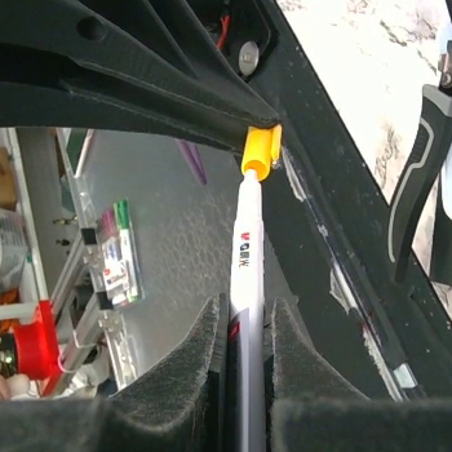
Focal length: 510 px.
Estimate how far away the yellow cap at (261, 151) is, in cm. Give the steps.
Actual size ≈ 1.4 cm
Edge pixels: (245, 148), (280, 155)
Size in pixels = √((280 - 245)² + (155 - 148)²) = 36 px
Depth = focal length · actual size / size in pixels = 510 · 1.4 / 36 = 19.8 cm
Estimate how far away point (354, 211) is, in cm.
37.4
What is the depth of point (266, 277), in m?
0.459
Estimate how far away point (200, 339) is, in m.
0.108
